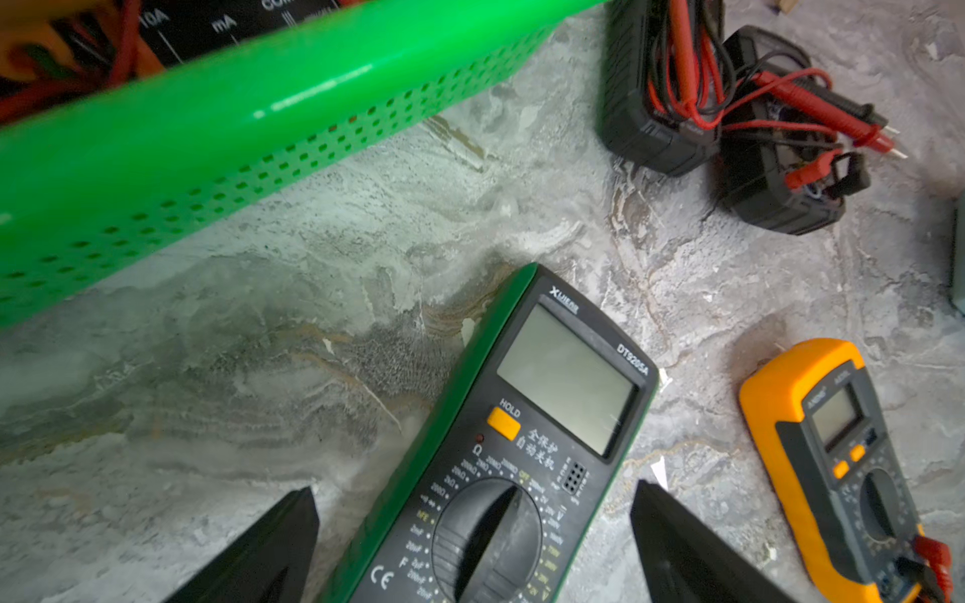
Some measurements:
Operator: In the camera view, does sliding the meter at x=474, y=528 toward the orange multimeter at x=809, y=398 mean moving it right or left?
Robot: right
Operator: Is there more horizontal room between the orange multimeter at x=809, y=398 and the left edge of the photo than between it and the right edge?
Robot: yes
